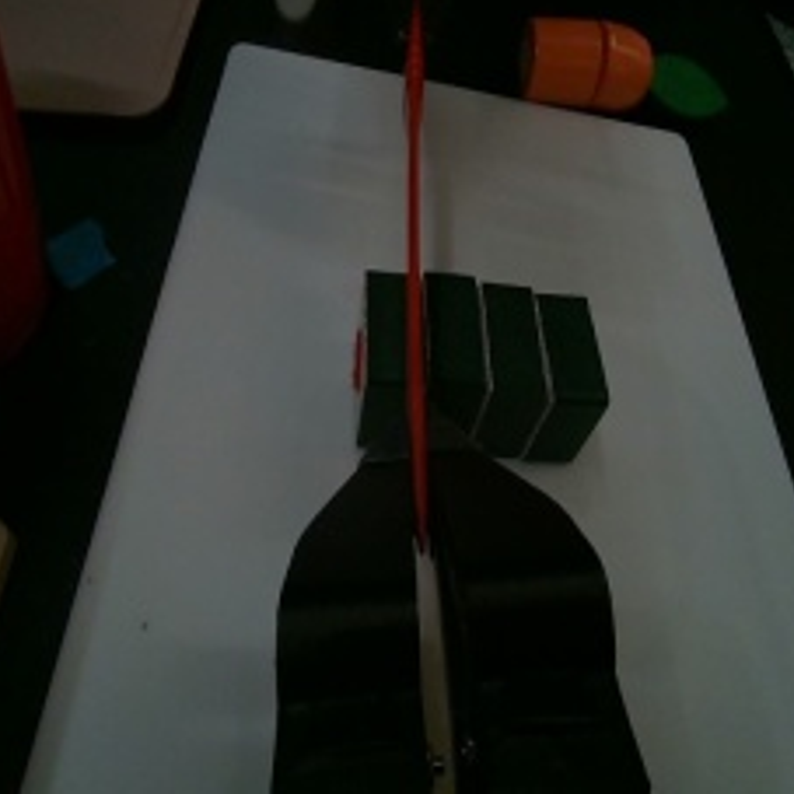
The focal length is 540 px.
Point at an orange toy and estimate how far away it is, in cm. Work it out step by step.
Location: (596, 57)
Edges: (521, 56), (653, 72)
Size in the image = √((653 - 521)² + (72 - 56)²) = 133 px
Physical size ≈ 7.9 cm
Distance from the camera = focal length × physical size / size in the image = 540 × 7.9 / 133 = 32.1 cm
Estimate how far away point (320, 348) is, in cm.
22.3
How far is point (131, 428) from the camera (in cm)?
19.6
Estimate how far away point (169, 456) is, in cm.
19.4
